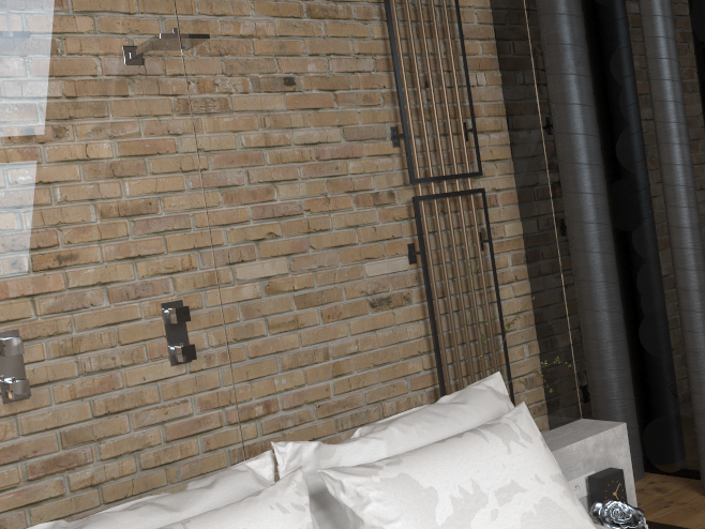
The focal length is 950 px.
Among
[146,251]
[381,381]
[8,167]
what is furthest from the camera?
[381,381]

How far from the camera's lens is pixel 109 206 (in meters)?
2.53

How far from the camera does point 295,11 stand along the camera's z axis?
2895mm

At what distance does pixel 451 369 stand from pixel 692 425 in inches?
63.6

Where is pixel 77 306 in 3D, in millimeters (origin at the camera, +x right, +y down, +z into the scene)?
(-695, 107, 2468)

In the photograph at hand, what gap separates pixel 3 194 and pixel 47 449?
0.64 meters

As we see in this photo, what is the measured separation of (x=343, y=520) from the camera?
244 cm

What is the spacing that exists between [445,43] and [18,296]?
1.64 metres

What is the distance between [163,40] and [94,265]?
0.65 metres

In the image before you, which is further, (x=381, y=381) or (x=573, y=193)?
(x=573, y=193)

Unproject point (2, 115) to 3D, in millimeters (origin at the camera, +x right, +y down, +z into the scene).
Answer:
(-853, -366, 2388)

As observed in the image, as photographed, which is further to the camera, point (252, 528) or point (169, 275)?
point (169, 275)

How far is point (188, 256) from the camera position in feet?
8.69

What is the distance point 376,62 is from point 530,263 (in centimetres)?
94

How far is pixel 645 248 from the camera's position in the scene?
4267 mm

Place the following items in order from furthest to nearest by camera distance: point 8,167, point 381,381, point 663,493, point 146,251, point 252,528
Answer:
point 663,493 > point 381,381 > point 146,251 > point 8,167 > point 252,528

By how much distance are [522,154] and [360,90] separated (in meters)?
0.74

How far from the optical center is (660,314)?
425cm

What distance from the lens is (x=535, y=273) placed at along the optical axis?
3434mm

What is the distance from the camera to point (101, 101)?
2532 millimetres

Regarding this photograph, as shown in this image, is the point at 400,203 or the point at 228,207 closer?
the point at 228,207

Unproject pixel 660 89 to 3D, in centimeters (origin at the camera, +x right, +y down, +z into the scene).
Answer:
(126, -72, 380)

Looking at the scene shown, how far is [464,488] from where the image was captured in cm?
243
